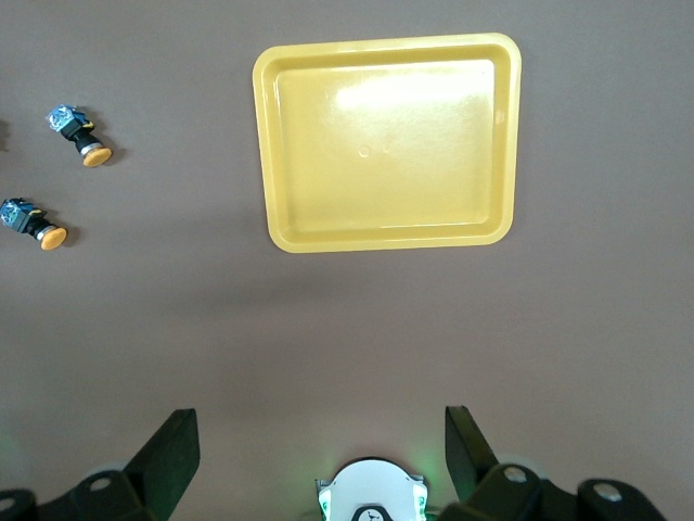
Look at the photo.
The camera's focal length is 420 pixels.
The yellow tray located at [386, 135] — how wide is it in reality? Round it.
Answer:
I'd say 34 cm.
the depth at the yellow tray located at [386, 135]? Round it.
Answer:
Close to 57 cm.
